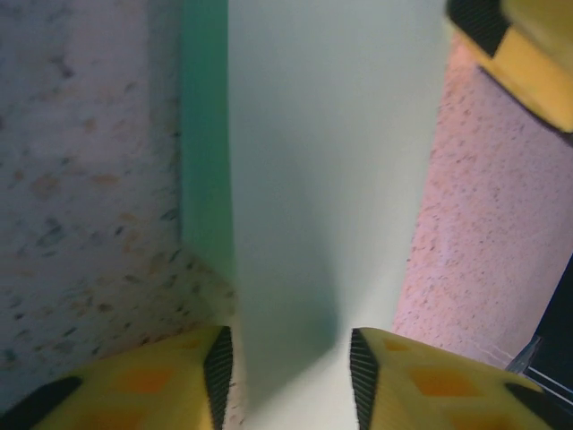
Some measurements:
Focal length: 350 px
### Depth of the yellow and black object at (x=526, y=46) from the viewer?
Approximately 107 mm.

